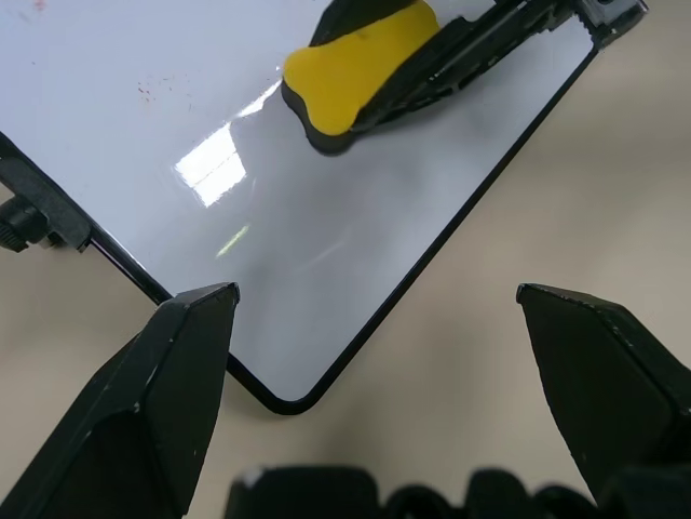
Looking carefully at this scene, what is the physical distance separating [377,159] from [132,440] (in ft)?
0.440

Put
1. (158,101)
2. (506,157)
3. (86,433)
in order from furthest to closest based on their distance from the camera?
(506,157) > (158,101) > (86,433)

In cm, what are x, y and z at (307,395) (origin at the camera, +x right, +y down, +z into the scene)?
(-1.3, 4.5, 14.4)

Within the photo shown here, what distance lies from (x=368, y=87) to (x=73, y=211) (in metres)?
0.107

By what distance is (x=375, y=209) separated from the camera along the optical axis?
16.6 centimetres

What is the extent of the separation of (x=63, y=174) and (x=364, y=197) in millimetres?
100

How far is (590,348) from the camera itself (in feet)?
0.250

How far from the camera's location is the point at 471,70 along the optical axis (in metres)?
0.147

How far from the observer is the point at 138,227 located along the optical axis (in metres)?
0.133

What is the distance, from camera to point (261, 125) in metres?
0.154

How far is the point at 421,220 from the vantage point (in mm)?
173

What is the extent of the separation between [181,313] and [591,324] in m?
0.073

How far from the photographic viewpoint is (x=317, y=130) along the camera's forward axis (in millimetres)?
155

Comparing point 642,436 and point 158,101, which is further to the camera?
point 158,101

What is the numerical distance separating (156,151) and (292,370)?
0.278 feet

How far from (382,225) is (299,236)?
0.111 ft

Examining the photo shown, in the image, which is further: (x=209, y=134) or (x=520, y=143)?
(x=520, y=143)

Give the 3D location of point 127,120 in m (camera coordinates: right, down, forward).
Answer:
(-0.070, -0.046, 0.136)

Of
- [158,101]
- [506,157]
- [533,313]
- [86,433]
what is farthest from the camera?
[506,157]

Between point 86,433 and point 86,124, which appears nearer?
point 86,433

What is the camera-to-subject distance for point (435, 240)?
175mm

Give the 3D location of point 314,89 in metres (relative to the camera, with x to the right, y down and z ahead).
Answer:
(-0.011, -0.063, 0.154)

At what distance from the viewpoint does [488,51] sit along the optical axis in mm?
143
